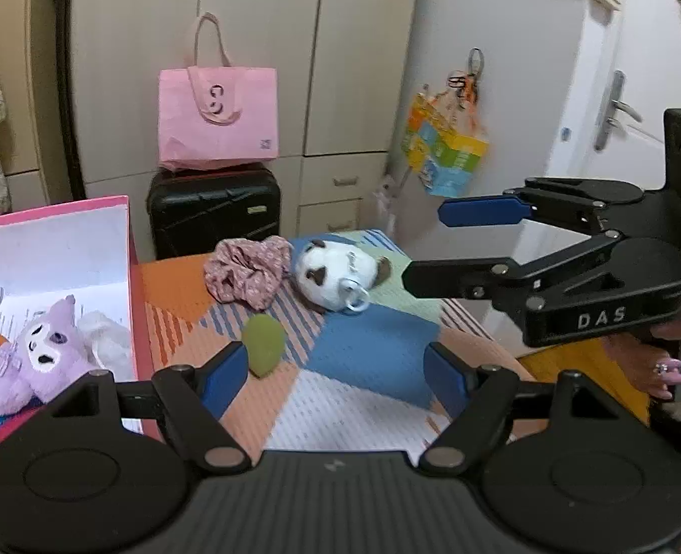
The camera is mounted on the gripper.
lens-to-spot at pixel (502,24) distance (cm): 74.7
the spot at pixel (36,408) camera distance (cm): 20.7
the spot at pixel (397,91) depth estimate (cm): 118.3
the spot at pixel (383,27) ↔ the spot at pixel (397,91) distance (cm): 24.4
